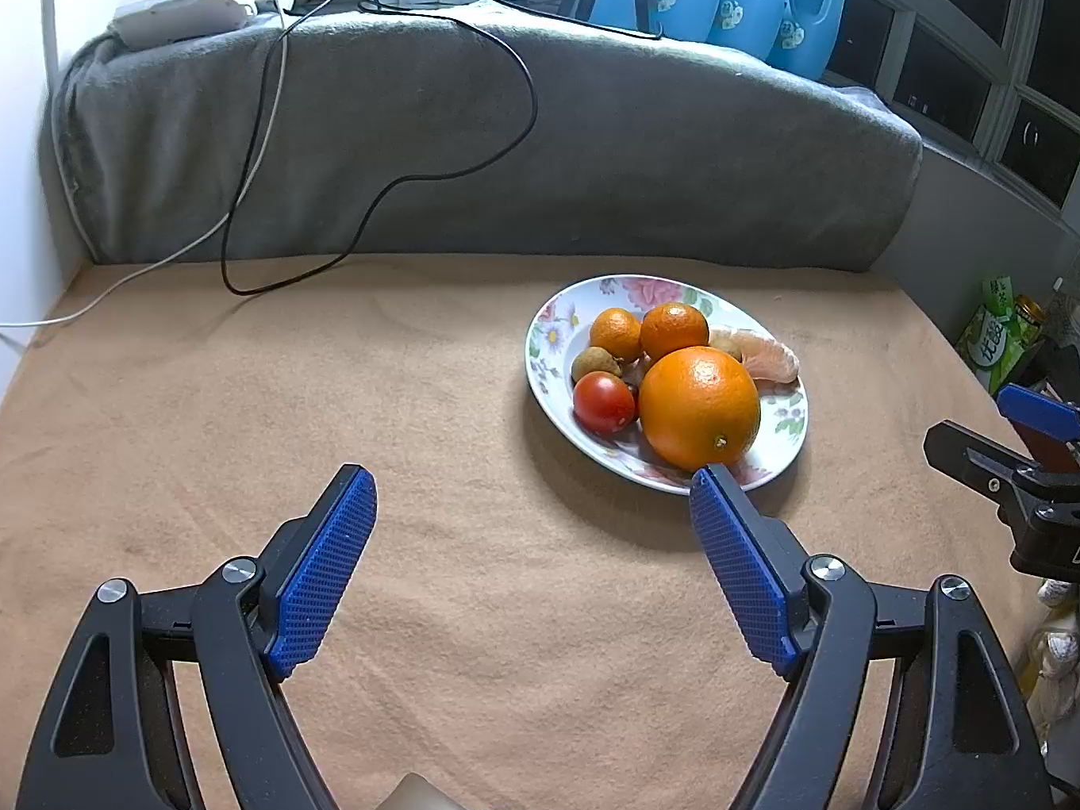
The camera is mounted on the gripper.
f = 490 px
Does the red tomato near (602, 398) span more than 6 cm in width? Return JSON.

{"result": false}

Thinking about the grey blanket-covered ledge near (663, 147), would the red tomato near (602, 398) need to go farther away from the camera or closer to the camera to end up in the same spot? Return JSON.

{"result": "farther"}

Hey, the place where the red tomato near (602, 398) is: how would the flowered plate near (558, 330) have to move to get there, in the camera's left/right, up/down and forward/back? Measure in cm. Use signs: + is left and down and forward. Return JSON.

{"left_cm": -2.0, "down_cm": 3.6, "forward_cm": -5.7}

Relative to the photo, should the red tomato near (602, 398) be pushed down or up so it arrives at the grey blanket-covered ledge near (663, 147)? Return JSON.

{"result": "up"}

